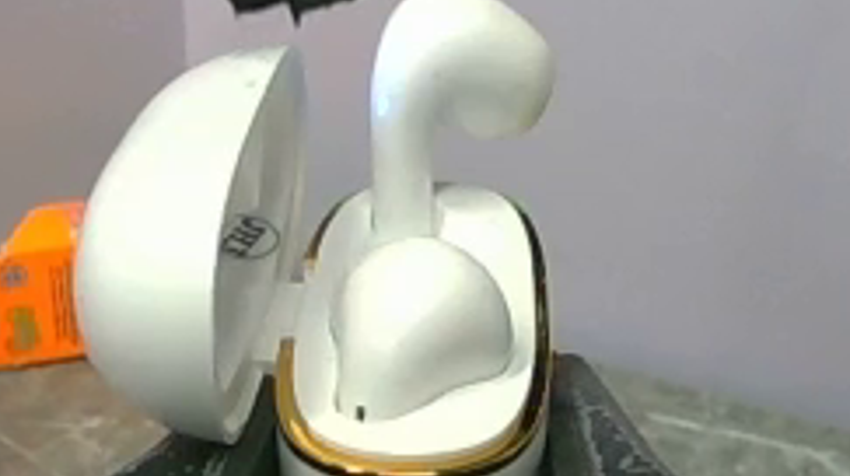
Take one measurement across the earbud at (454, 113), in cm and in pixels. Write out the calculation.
Real size ≈ 1.8 cm
Edges: (372, 113), (540, 113)
Size in the image = 540 - 372 = 168 px
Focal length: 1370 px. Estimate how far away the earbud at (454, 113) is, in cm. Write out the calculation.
Depth = focal length · real size / size in the image = 1370 · 1.8 / 168 = 14.7 cm
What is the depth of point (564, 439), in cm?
11.5
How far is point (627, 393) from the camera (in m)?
0.776
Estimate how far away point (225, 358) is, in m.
0.109
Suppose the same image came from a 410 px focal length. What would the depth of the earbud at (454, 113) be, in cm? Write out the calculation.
Depth = focal length · real size / size in the image = 410 · 1.8 / 168 = 4.4 cm
